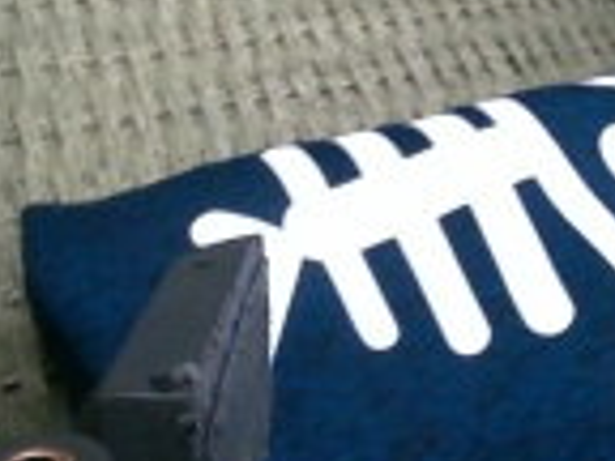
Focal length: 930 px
**Question:** In the actual world, the spot at pixel (x=480, y=194) is how far from the shirt at (x=493, y=382)?
A) 1.0 inches B) 1.8 inches C) 3.3 inches
**Answer:** B)

**Question:** From where this photo was taken, how far away is the shirt at (x=493, y=382)?
A) 7.8 inches B) 4.5 inches
**Answer:** A)

**Question:** Check: the spot at pixel (x=198, y=142) nearer than 24 inches to camera?
A) No B) Yes
**Answer:** B)

**Question:** Which one is closer up, the spot at pixel (x=348, y=318) or the spot at pixel (x=587, y=87)?
A) the spot at pixel (x=587, y=87) B) the spot at pixel (x=348, y=318)
**Answer:** B)

**Question:** Looking at this photo, would you say the spot at pixel (x=23, y=356) is nearer to the camera than the spot at pixel (x=501, y=437)?
A) No B) Yes
**Answer:** A)

